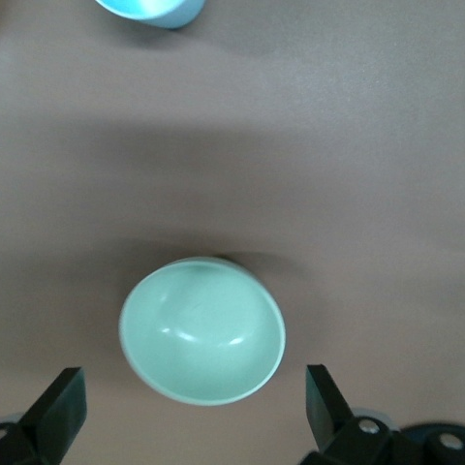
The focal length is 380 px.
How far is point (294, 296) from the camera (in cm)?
34.4
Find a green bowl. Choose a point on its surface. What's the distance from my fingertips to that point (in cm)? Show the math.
Where the fingertips would meet: at (196, 370), depth: about 16.4 cm
Green bowl: at (202, 329), depth: about 35.6 cm
Ahead = object depth - fingertip depth = 35.6 - 16.4 = 19.2 cm
Right of the fingertips: about -0.7 cm
Down from the fingertips: about 3.1 cm
Straight-line distance = sqrt(ahead^2 + right^2 + down^2) = sqrt(19.2^2 + (-0.7)^2 + 3.1^2) = 19.5 cm
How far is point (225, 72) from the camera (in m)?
0.29
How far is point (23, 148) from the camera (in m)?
0.32
